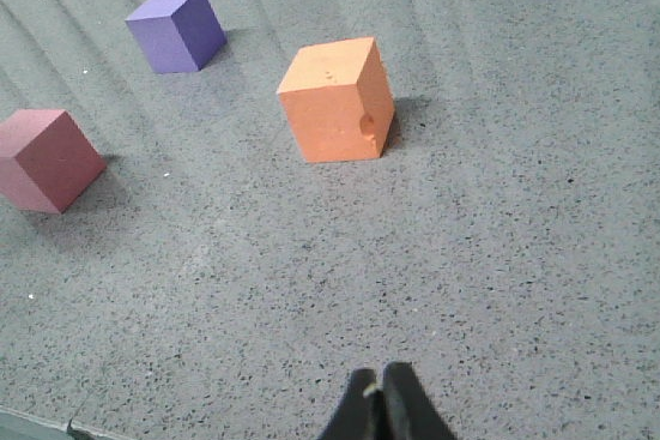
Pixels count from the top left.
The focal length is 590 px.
Query: the orange cube at x=333, y=92, width
a: 4cm b: 8cm
Result: b
Query: Find the distance between the pink cube at x=49, y=161 and the camera.
a: 24cm b: 12cm c: 47cm
Result: c
